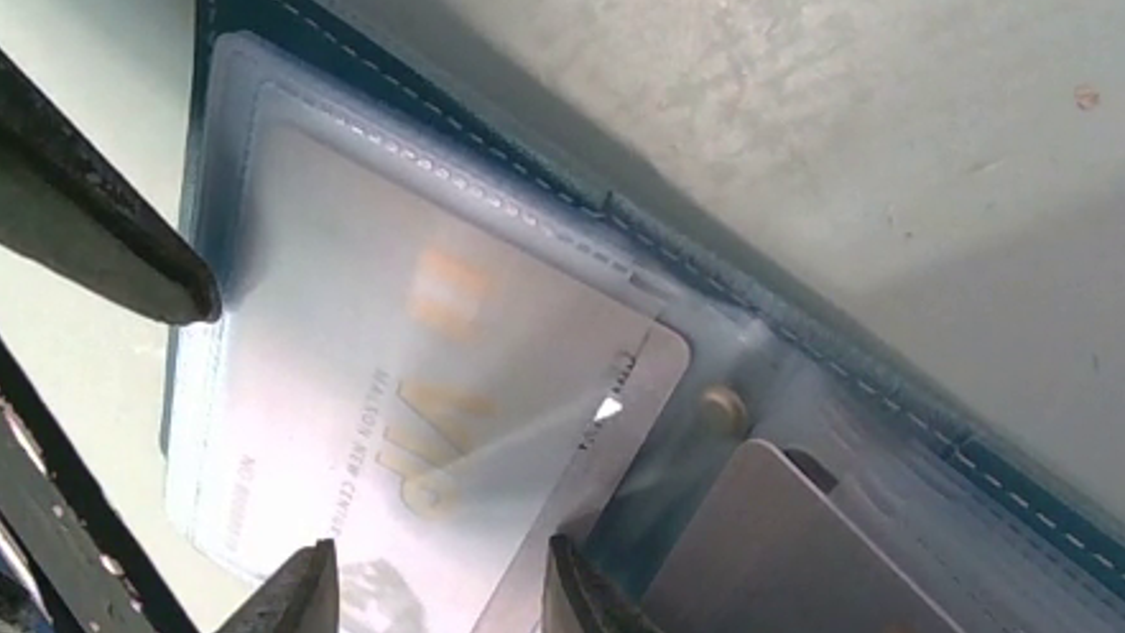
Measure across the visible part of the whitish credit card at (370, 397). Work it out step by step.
Actual size ≈ 4.9 cm
Opposite edges: (228, 310), (546, 504)
Apparent size = √((546 - 228)² + (504 - 310)²) = 373 px
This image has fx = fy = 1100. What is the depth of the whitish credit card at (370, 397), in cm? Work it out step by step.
Distance from the camera = focal length · actual size / apparent size = 1100 · 4.9 / 373 = 14.5 cm
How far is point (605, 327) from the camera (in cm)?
11.8
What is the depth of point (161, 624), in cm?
25.3
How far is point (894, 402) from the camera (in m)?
0.11
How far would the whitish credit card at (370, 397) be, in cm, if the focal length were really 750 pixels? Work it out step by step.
Distance from the camera = focal length · actual size / apparent size = 750 · 4.9 / 373 = 9.9 cm
